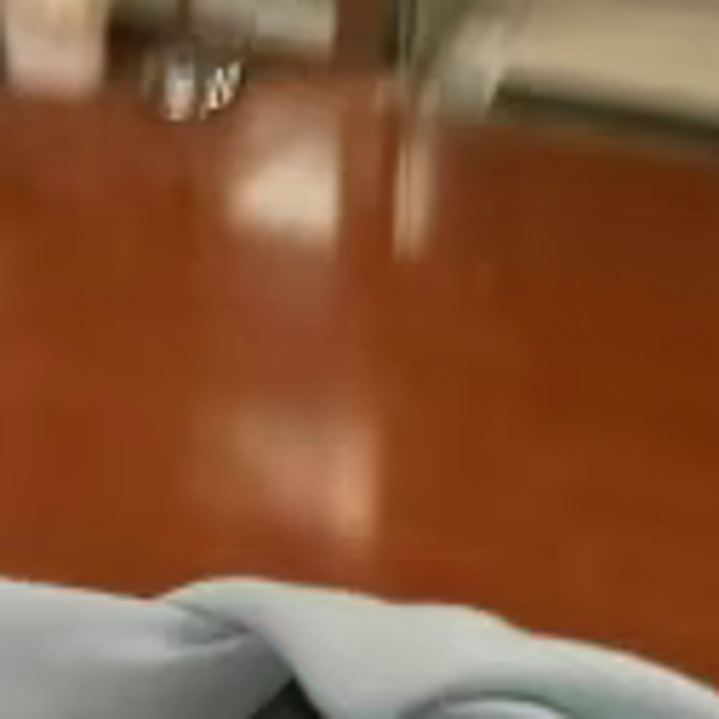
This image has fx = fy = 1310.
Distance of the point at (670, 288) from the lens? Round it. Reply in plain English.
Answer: Maybe 2.7 meters.
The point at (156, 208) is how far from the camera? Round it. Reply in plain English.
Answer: The depth is 2.9 meters.
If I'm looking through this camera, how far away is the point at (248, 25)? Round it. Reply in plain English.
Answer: It's 3.8 meters away.
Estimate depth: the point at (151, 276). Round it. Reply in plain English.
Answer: 2.7 meters, roughly.
